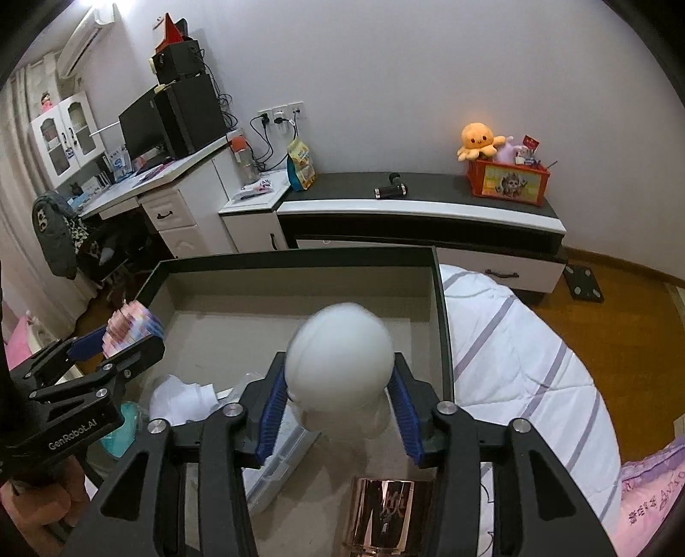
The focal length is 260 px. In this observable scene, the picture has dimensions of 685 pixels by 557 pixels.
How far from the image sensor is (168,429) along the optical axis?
6.1 cm

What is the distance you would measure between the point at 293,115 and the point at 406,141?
539 mm

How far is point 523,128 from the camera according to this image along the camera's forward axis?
76.1 cm

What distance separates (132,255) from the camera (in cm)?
137.8

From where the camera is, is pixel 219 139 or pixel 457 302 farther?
pixel 219 139

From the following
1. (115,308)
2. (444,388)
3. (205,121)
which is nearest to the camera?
(444,388)

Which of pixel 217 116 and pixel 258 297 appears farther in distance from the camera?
pixel 217 116

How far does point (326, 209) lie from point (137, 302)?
0.888m

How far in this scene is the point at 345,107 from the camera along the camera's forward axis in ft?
3.127

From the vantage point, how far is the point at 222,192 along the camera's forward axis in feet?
3.609

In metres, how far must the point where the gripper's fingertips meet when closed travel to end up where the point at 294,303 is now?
0.122

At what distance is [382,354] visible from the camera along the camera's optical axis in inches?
3.94

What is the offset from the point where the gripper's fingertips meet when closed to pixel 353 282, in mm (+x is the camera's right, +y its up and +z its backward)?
(13, 46, -91)

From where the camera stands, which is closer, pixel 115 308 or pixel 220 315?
pixel 220 315

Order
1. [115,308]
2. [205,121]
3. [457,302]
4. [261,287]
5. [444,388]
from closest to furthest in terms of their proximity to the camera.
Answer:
[444,388] → [457,302] → [261,287] → [205,121] → [115,308]

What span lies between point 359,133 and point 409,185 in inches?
13.26

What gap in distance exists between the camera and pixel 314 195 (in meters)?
1.075

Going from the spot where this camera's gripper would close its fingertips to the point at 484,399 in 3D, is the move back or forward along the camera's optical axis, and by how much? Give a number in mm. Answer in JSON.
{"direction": "forward", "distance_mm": 26}

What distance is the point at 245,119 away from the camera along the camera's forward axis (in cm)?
107.7

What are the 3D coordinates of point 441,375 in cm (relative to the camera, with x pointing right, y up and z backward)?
(5.9, -4.6, -13.7)

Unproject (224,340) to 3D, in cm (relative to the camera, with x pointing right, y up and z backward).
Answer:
(-10.5, -4.3, -22.8)

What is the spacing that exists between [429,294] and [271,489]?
18.1 centimetres

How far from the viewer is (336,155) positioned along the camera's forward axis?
114.5 centimetres

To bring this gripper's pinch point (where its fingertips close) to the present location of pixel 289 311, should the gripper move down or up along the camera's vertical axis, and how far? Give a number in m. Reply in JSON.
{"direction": "up", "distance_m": 0.021}

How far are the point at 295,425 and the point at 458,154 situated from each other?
1.110 meters

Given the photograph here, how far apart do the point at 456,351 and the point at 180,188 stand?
3.569 ft

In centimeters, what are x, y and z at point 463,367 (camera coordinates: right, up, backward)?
(9.3, -5.4, -17.5)
